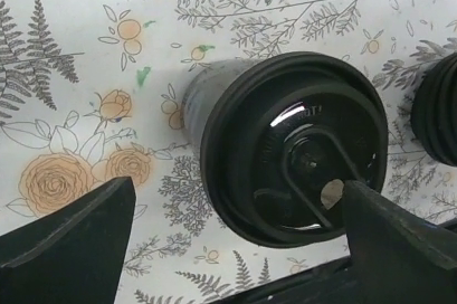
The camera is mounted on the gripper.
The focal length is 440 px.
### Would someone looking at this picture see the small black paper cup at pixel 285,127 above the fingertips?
Yes.

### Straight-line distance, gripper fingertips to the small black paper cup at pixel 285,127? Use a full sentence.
Measured at the fingertips, my distance to the small black paper cup at pixel 285,127 is 1.5 in.

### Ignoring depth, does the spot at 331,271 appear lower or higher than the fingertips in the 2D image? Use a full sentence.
In the 2D image, the spot at 331,271 appears lower than the fingertips.

